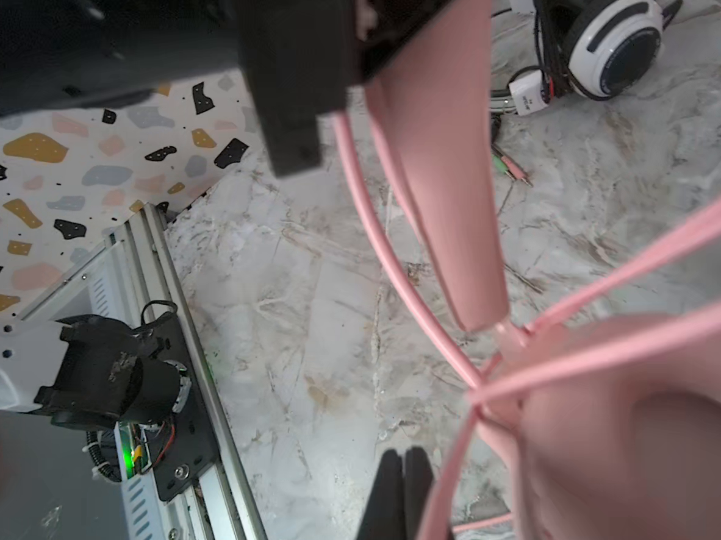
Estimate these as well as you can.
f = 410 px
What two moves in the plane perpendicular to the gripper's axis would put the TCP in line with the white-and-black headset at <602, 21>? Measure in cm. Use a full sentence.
The gripper should go 19.2 cm to the right and 8.3 cm up.

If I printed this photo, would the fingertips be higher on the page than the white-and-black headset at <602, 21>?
No.

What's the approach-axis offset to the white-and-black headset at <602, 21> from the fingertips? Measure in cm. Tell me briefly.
The white-and-black headset at <602, 21> is 36.6 cm ahead.

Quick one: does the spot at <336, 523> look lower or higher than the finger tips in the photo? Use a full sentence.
In the photo, the spot at <336, 523> appears lower than the finger tips.

